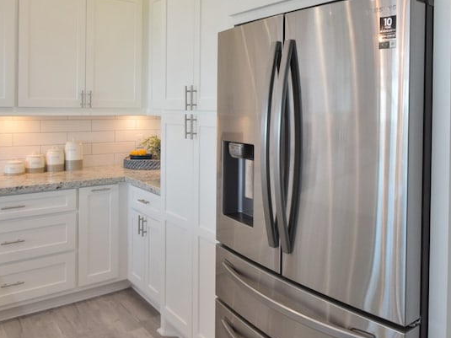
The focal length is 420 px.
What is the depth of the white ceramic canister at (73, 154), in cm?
343.8
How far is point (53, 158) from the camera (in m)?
3.359
